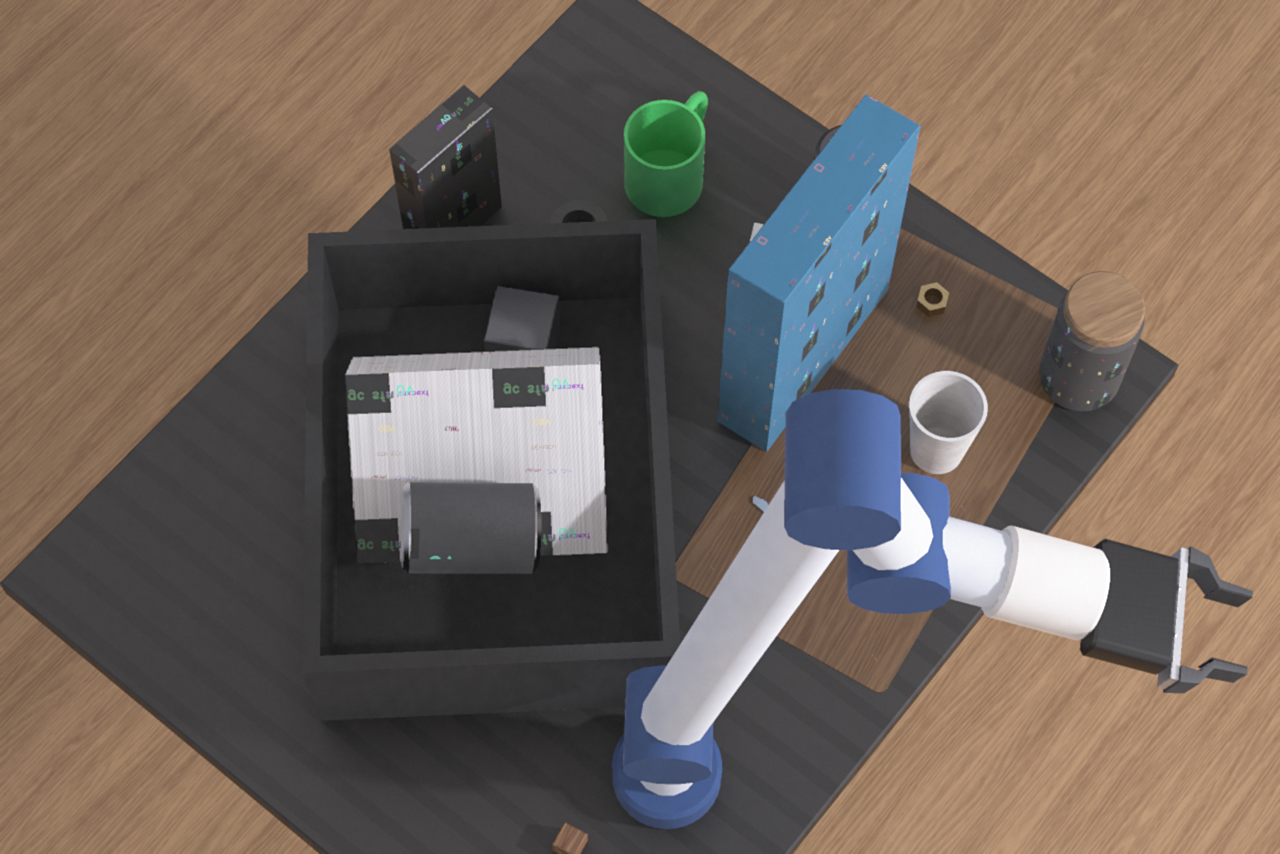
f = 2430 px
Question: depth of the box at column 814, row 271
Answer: About 1.91 meters

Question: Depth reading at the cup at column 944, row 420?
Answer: About 2.13 meters

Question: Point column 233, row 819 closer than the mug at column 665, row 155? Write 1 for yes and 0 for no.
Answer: 0

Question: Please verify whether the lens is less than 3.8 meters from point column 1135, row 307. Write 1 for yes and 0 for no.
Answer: 1

